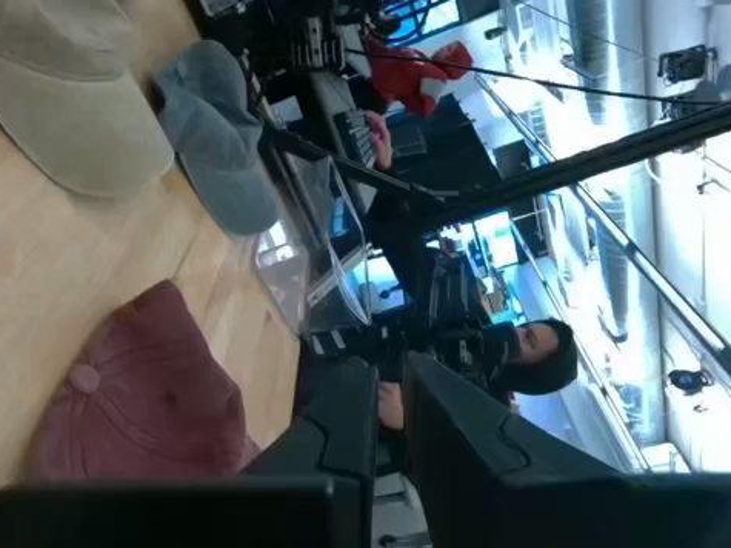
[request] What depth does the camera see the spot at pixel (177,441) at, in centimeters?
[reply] 31.2 centimeters
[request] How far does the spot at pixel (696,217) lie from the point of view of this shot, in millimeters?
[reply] 3968 millimeters
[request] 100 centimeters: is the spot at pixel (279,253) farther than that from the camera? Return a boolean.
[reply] false
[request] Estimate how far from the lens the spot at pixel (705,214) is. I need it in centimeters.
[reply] 390.7 centimeters
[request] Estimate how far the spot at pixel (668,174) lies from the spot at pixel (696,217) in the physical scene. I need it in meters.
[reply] 0.441 meters
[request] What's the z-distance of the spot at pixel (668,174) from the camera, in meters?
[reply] 4.181 meters
